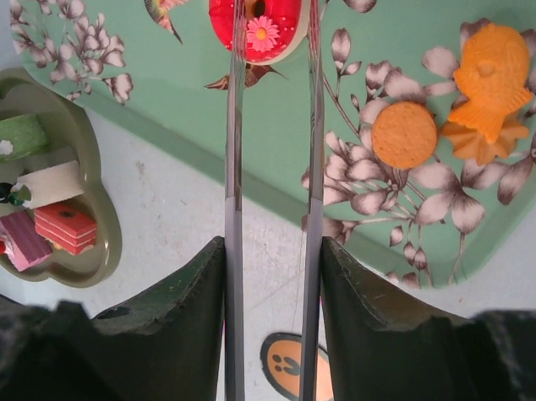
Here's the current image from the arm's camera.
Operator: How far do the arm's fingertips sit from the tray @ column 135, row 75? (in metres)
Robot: 0.241
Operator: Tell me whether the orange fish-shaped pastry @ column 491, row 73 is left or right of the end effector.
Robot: right
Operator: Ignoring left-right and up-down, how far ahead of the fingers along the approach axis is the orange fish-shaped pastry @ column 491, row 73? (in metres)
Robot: 0.094
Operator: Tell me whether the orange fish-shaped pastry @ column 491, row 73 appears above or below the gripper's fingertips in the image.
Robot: above
